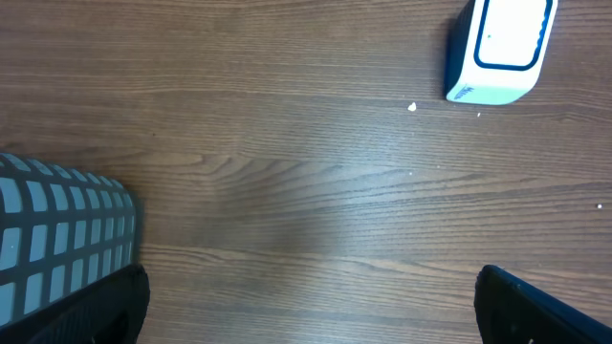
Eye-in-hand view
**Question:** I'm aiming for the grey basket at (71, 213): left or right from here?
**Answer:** Left.

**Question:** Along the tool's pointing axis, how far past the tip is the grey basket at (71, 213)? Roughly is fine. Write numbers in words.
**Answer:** Fourteen centimetres.

